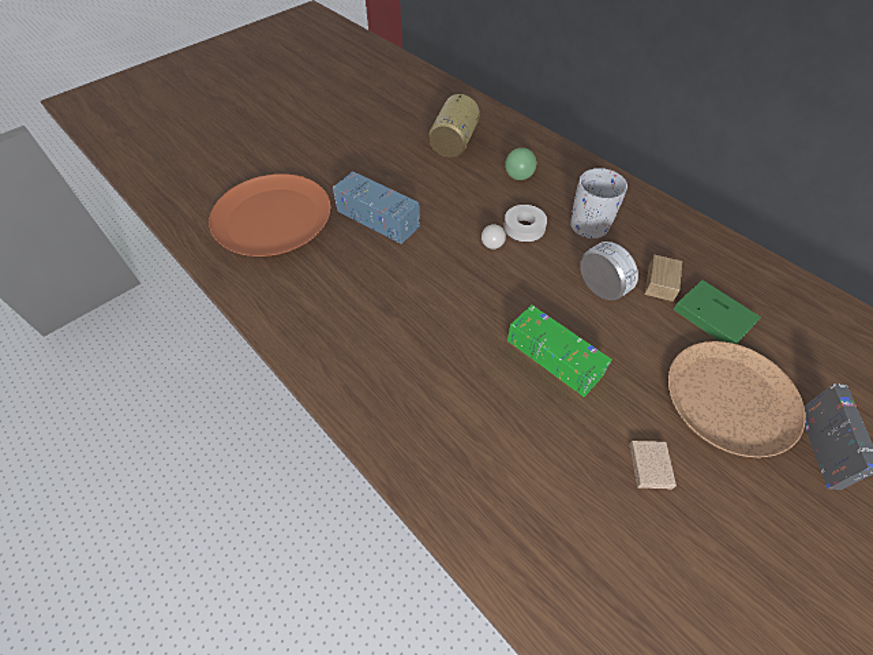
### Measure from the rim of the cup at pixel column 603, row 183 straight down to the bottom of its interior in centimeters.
8.5

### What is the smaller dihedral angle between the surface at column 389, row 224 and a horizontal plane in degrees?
89

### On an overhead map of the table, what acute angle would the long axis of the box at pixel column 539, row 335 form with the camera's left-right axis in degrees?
44

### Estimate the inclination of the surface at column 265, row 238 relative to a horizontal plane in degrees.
0

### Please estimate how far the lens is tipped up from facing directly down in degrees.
35

